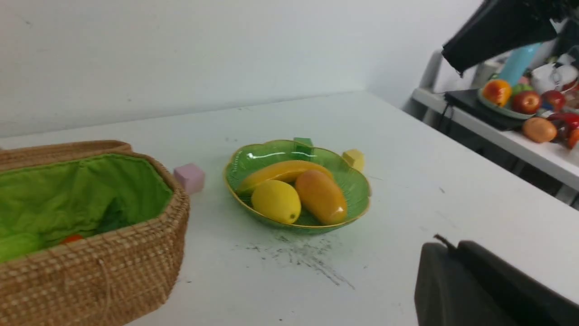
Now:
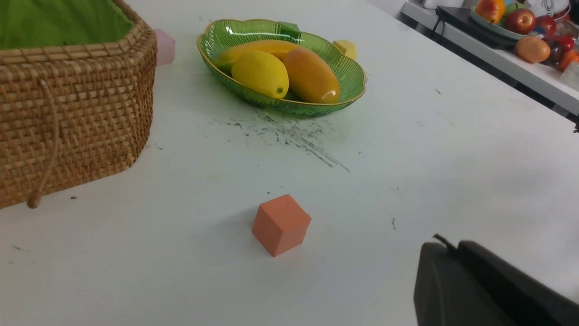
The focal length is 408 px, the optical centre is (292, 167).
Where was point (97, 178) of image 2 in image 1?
[137, 318]
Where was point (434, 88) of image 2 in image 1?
[439, 186]
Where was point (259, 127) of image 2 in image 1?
[275, 249]
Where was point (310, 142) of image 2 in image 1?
[320, 260]
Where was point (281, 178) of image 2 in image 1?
[293, 302]
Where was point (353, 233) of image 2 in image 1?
out of view
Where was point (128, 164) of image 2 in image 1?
[162, 302]
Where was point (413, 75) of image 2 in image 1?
[419, 173]
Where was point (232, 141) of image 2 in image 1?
[251, 266]
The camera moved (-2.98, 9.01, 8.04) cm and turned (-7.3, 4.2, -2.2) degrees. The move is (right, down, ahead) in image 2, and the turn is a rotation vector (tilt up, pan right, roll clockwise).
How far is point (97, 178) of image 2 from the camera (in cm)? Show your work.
In image 1: (137, 318)
Lens distortion: small
Corrected for the turn = (137, 318) rotated by (7.3, -4.2, 2.2) degrees = (104, 258)
Disparity in y = 258 − 178 = 80 px
Pixels from centre = 258 − 167 = 91 px
Depth = (focal length × move down − pixels from centre × move ahead) / disparity = (408 × 9.01 − 91 × 8.04) / 80 = (3676.08 − 731.64) / 80 = 2944.44 / 80 = 36.8 cm
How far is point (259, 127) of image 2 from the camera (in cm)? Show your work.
In image 1: (275, 249)
Lens distortion: small
Corrected for the turn = (275, 249) rotated by (7.3, -4.2, 2.2) degrees = (243, 195)
Disparity in y = 195 − 127 = 68 px
Pixels from centre = 195 − 167 = 28 px
Depth = (focal length × move down − pixels from centre × move ahead) / disparity = (408 × 9.01 − 28 × 8.04) / 68 = (3676.08 − 225.12) / 68 = 3450.96 / 68 = 50.7 cm
